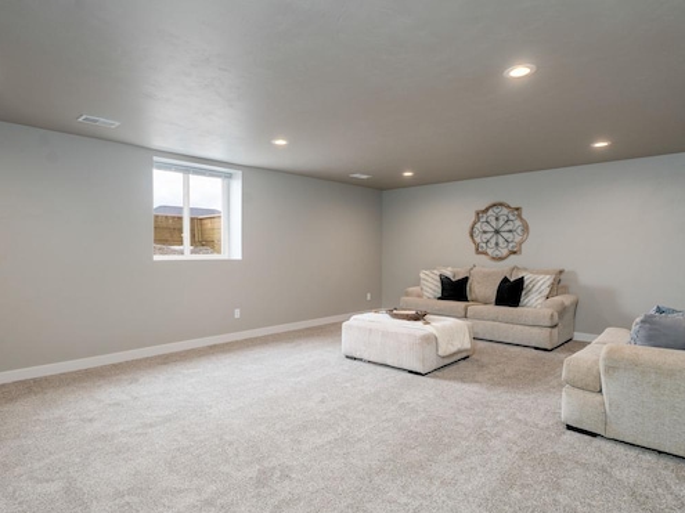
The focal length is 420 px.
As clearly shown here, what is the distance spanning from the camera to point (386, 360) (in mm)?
4161

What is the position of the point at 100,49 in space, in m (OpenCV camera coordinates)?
(-1.36, -1.16, 2.34)

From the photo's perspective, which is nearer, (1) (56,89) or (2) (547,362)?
(1) (56,89)

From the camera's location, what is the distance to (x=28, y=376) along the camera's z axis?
377 centimetres

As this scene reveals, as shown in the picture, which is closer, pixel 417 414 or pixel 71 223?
pixel 417 414

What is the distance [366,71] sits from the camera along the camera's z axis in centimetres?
266

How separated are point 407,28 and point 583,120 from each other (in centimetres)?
232

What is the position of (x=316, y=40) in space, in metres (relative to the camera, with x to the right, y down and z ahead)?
(-0.14, -1.16, 2.27)

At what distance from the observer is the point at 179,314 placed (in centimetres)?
491

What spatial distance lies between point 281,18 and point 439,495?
7.97ft

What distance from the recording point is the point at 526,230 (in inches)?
241

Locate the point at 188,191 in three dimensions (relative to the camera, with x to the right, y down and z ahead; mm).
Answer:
(-1918, -806, 5200)

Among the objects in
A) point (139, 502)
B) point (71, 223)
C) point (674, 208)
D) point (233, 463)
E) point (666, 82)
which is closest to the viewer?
point (139, 502)

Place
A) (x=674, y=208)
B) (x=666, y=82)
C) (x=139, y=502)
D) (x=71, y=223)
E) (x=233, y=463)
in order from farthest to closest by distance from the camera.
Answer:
(x=674, y=208), (x=71, y=223), (x=666, y=82), (x=233, y=463), (x=139, y=502)

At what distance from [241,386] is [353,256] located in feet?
13.0

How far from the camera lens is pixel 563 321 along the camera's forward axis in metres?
5.25

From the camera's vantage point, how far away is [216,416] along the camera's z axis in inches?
116

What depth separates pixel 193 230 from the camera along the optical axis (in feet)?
17.3

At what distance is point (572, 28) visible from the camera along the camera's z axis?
2.16 meters

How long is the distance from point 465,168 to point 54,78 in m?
4.65

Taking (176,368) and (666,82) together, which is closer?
(666,82)

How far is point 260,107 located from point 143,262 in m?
2.38

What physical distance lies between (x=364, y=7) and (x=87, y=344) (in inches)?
159
